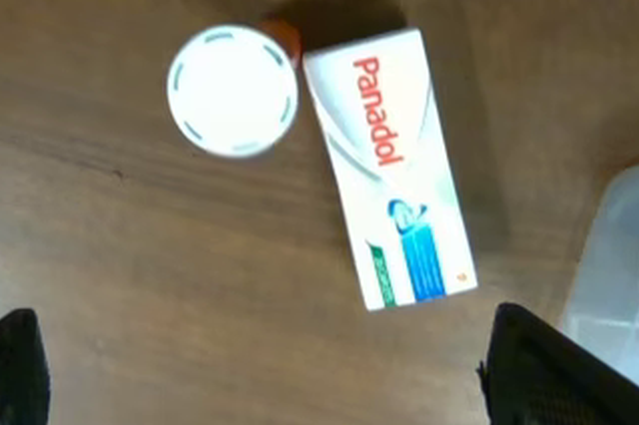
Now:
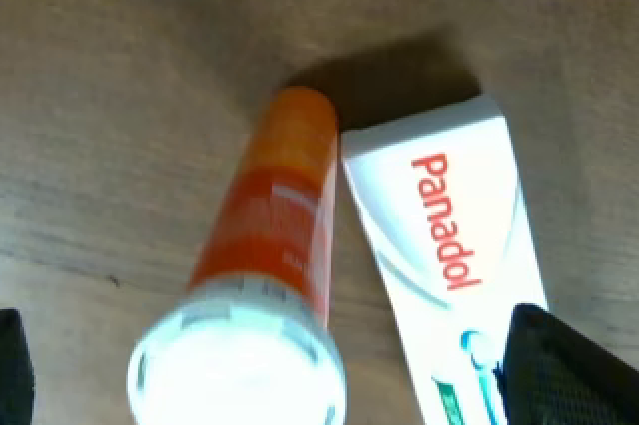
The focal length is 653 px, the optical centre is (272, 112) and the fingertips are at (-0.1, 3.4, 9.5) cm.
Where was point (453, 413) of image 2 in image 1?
[382, 273]
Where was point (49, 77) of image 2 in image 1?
[84, 5]
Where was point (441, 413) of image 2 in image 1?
[373, 274]
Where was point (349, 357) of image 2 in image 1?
[305, 245]
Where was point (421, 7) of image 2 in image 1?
out of view
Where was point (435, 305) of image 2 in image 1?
[369, 178]
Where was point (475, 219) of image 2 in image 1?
[399, 109]
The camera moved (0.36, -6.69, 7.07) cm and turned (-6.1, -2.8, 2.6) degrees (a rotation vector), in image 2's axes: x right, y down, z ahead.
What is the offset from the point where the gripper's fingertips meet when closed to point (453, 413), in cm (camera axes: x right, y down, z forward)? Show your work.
Match in image 1: (382, 273)
Lens distortion: small
Corrected for the turn = (382, 273) rotated by (6.1, 2.8, -2.6) degrees = (418, 196)
Parallax in y = 196 - 413 = -217 px
Pixels from centre = 196 - 112 = 84 px
Depth = (focal length * move down - pixels from centre * move ahead) / parallax = (653 * (-6.69) - 84 * 7.07) / (-217) = (-4368.57 - 593.88) / (-217) = -4962.45 / (-217) = 22.9 cm
Right of the camera ~ 6.4 cm
Down from the camera ~ 10.7 cm
From the fingertips = (right, down, depth) - fingertips = (6.4, 10.7, 22.9) - (-0.1, 3.4, 9.5) = (6.5, 7.3, 13.4) cm
Would the fingertips close on that exact spot? no
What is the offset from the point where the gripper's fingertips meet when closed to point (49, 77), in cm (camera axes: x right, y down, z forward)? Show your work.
Match in image 1: (84, 5)
Lens distortion: small
Corrected for the turn = (84, 5) rotated by (6.1, 2.8, -2.6) degrees = (108, -58)
Parallax in y = -58 - 77 = -135 px
Pixels from centre = -58 - 112 = -170 px
Depth = (focal length * move down - pixels from centre * move ahead) / parallax = (653 * (-6.69) - (-170) * 7.07) / (-135) = (-4368.57 - (-1201.9)) / (-135) = -3166.67 / (-135) = 23.5 cm
Right of the camera = (x - centre x) * depth / focal length = (49 - 272) * 23.5 / 653 = -8.0 cm
Down from the camera = (y - centre y) * depth / focal length = (77 - 112) * 23.5 / 653 = -1.3 cm
From the fingertips = (right, down, depth) - fingertips = (-8.0, -1.3, 23.5) - (-0.1, 3.4, 9.5) = (-7.9, -4.7, 14.0) cm
Would the fingertips close on that exact spot? no
